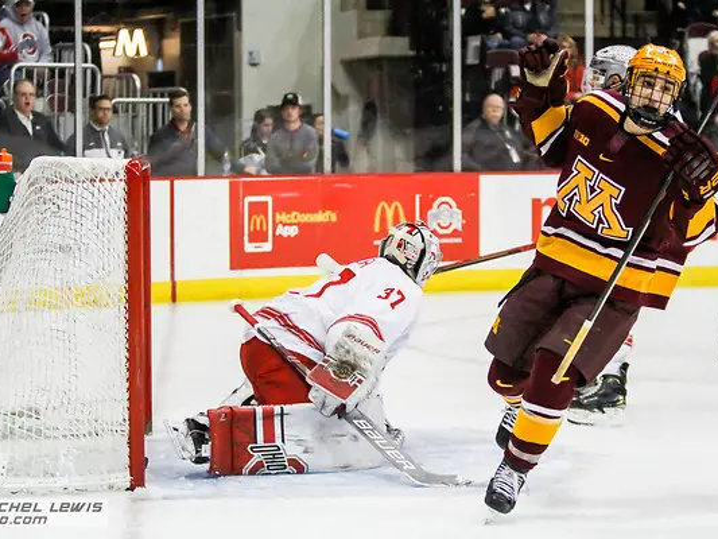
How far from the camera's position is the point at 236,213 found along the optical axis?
16.9 metres

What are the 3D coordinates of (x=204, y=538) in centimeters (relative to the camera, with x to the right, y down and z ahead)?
(-36, 62, 708)

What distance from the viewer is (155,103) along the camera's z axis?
17790 millimetres

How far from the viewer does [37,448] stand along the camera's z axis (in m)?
8.01

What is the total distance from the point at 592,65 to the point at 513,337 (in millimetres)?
2181

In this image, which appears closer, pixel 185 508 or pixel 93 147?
pixel 185 508

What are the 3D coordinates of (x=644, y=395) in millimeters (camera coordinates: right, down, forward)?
(1063, 469, 11395)

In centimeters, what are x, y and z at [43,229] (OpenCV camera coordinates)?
(-82, -10, 798)

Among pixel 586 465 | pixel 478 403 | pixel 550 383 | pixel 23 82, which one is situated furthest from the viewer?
pixel 23 82

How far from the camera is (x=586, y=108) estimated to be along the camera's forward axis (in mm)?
7573

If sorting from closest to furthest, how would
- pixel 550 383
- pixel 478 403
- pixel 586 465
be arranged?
1. pixel 550 383
2. pixel 586 465
3. pixel 478 403

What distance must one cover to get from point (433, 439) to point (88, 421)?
1713 mm

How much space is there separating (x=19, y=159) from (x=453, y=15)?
3.46 m

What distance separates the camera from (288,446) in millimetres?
8121

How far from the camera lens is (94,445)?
797 centimetres

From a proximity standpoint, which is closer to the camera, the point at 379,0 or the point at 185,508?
the point at 185,508

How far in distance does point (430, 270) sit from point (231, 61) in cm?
975

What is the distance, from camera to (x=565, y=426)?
9.98m

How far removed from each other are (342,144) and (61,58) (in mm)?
2304

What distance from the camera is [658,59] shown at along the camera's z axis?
7081 millimetres

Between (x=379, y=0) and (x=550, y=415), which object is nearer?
(x=550, y=415)

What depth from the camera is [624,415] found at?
413 inches

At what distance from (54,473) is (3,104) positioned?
8927 mm
